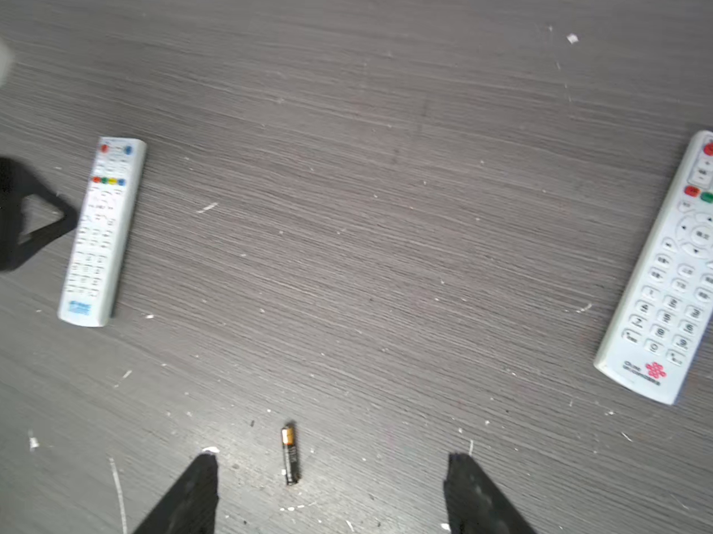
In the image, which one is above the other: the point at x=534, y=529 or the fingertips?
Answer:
the fingertips
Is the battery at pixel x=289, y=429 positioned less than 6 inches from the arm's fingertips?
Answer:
nope
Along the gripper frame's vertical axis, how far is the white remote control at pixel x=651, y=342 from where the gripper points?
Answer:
down: 3.1 inches
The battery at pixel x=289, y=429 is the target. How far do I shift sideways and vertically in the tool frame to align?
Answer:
left: 1.5 inches and down: 7.3 inches
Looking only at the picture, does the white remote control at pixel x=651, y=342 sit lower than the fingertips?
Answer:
nope
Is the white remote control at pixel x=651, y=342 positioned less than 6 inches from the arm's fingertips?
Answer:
nope
